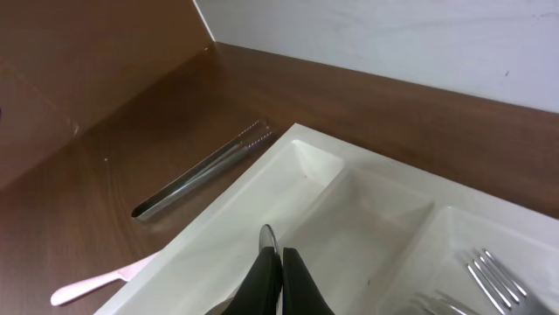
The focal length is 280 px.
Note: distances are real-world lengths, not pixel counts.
Straight-line distance, the spot at pixel [406, 152] to the spot at pixel [107, 262]: 39 cm.
The spot at pixel [406, 152] has a depth from the camera of 31 cm.
The estimated distance from the spot at pixel [33, 29] to the spot at pixel [33, 13] is 3 cm.
